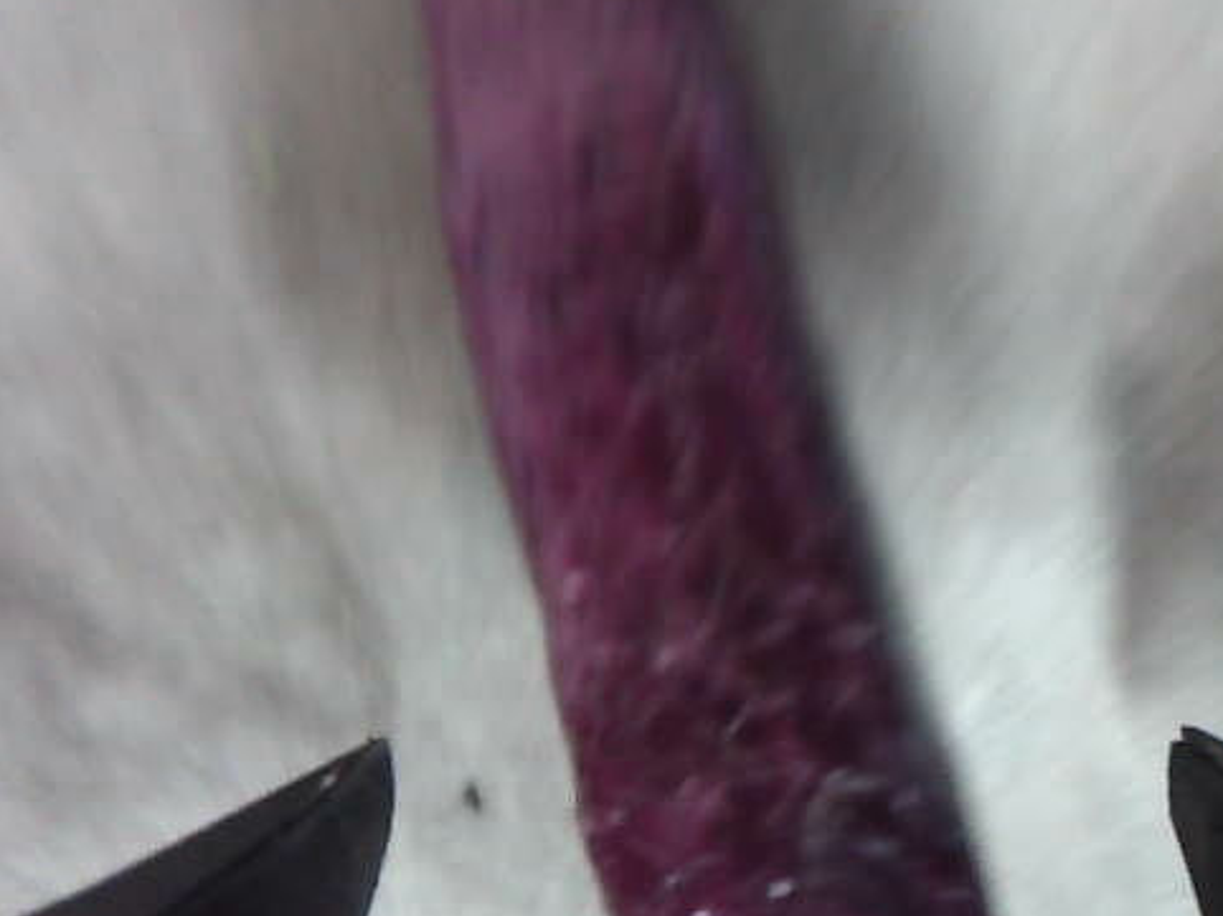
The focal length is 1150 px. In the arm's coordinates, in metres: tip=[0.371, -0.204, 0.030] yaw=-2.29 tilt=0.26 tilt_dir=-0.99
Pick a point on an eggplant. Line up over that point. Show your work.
Eggplant: at (688, 589)
Spot straight below the gripper: (784, 772)
Gap right in the picture: about -0.010 m
Gap up in the picture: about 0.025 m
Picture right, in the arm's axes = (cos(yaw), sin(yaw)) = (cos(-2.29), sin(-2.29)) = (-0.659, -0.752)
Picture up, in the arm's axes = (-sin(yaw), cos(yaw)) = (0.752, -0.659)
Move = gap right * picture right + gap up * picture up = -0.010 * (-0.659, -0.752) + 0.025 * (0.752, -0.659) = (0.025, -0.009) m
Goal = tip + move = (0.371, -0.204) + (0.025, -0.009) = (0.396, -0.213) m
Length of the move = sqrt(0.025^2 + (-0.009)^2) = 0.027 m
Lined up before moving (within 0.02 m)? 0.027 >= 0.02, so no
